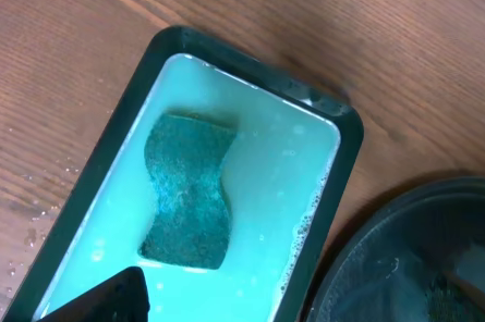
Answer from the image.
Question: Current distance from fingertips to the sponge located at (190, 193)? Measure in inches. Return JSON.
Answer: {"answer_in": 7.7}

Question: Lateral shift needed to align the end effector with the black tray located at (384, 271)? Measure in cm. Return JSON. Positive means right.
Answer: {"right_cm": 9.0}

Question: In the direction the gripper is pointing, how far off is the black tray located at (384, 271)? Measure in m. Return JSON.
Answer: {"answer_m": 0.181}

